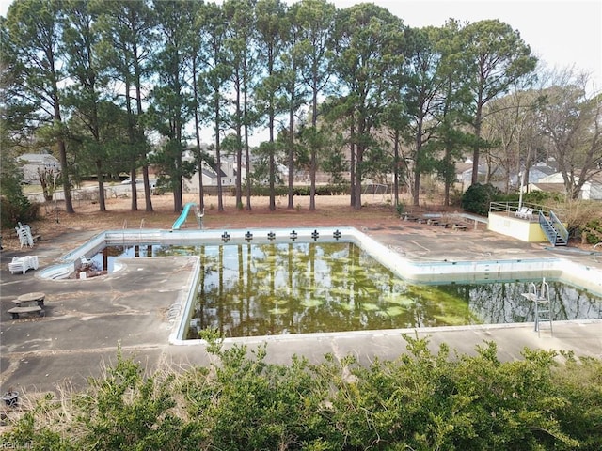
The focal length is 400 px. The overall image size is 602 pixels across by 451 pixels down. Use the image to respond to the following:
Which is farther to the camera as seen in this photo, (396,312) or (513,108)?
(513,108)

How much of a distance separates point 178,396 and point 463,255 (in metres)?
12.7

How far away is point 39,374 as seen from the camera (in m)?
6.14

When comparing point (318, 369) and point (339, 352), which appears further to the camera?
point (339, 352)

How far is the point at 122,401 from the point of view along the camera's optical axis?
366cm

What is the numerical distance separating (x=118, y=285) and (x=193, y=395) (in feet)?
24.8

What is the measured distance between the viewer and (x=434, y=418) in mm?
3631

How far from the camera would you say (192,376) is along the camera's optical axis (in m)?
4.28

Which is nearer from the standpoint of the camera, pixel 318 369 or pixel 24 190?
pixel 318 369

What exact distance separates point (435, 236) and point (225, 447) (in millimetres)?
16034

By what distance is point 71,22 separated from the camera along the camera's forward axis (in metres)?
20.6

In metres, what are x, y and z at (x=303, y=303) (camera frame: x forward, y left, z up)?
(10.71, -0.06, -2.13)

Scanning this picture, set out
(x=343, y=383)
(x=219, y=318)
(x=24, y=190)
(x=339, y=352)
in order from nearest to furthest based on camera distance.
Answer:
(x=343, y=383)
(x=339, y=352)
(x=219, y=318)
(x=24, y=190)

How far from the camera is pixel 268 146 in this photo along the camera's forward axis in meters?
22.7

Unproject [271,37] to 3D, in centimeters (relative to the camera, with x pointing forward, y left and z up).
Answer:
(2277, 170, 1085)

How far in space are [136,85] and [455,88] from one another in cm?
1831

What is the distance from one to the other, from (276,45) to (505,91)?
45.9 ft

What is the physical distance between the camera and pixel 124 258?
12.8 meters

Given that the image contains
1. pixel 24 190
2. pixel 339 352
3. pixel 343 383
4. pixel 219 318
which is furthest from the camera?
pixel 24 190

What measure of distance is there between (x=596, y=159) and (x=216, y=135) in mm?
20464

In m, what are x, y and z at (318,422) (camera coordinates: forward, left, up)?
(3.72, -0.16, -1.85)

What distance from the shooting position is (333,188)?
1340 inches

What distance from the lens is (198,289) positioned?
38.7 feet
